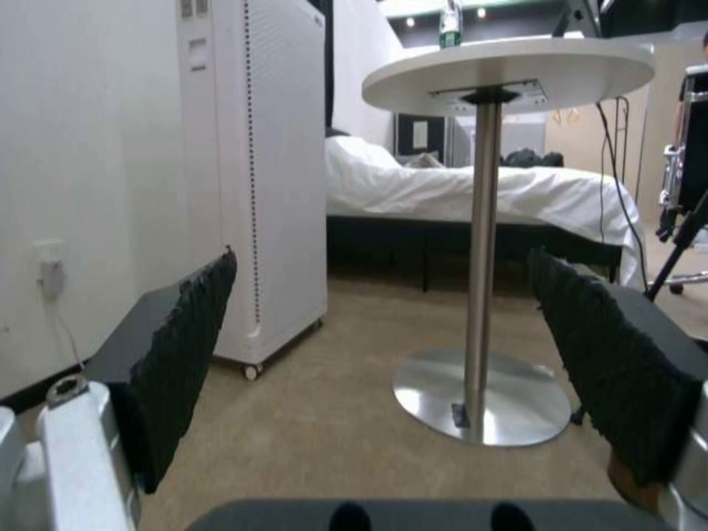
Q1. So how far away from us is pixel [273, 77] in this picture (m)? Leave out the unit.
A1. 1.122

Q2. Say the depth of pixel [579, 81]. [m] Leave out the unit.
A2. 0.850

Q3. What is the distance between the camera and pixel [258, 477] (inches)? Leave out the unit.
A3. 31.6

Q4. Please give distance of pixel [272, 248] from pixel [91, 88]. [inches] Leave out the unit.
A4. 28.0

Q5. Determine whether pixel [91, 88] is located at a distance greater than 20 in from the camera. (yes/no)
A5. Yes.

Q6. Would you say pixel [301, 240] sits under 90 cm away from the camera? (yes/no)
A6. No.

